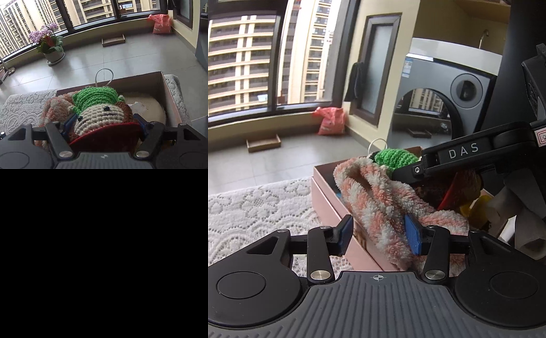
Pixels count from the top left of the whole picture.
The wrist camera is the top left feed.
the camera and the crocheted doll at (x=101, y=115) more than 0.3 feet apart?
Yes
For this image, determine the depth of the spot at pixel (x=50, y=22). Use feet. Round it.
5
Between the spot at pixel (x=103, y=133) and the spot at pixel (x=59, y=73), which is further from where the shot was taken?
spot at pixel (x=59, y=73)
Please report the distance between the lens and the spot at pixel (x=162, y=33). Use feet. Round it.
5
Now determine: the spot at pixel (x=129, y=74) or the spot at pixel (x=22, y=81), which is farther from the camera?
spot at pixel (x=22, y=81)
From the camera's point of view, is the spot at pixel (x=142, y=41) more than 2 feet away?
Yes
